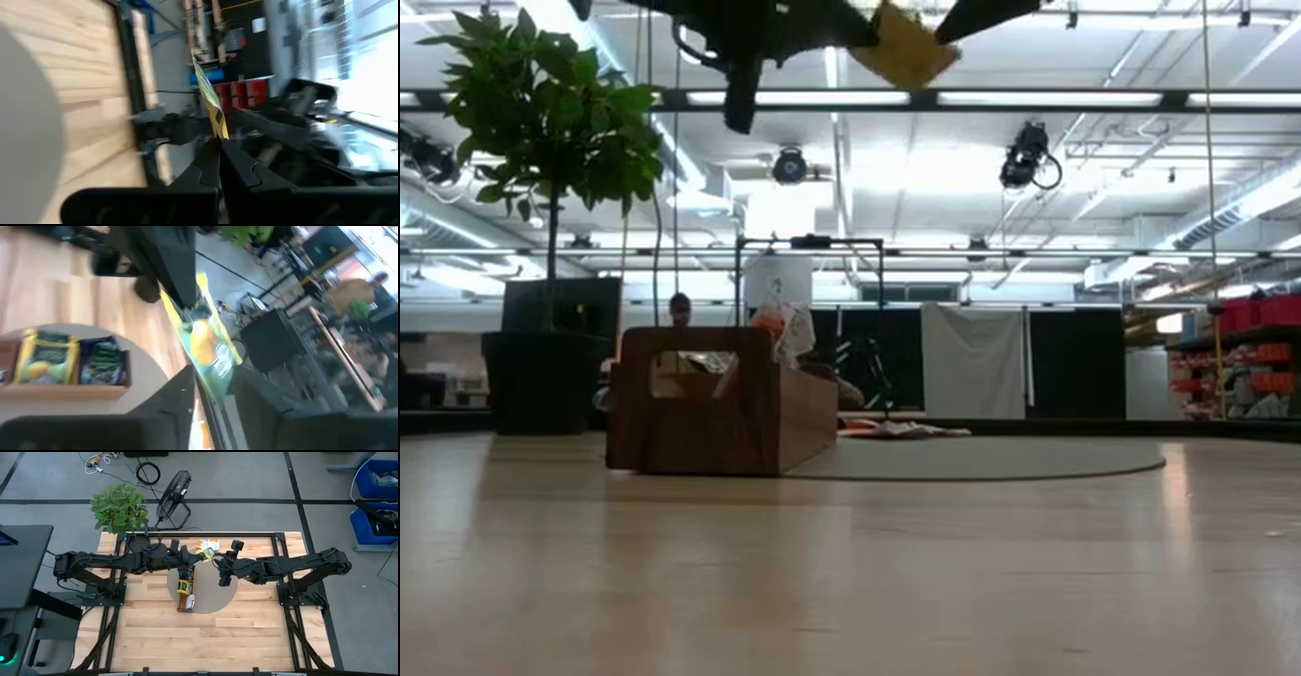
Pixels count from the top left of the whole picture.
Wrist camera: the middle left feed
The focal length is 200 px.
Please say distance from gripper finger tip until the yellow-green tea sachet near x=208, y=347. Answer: 1.9 centimetres
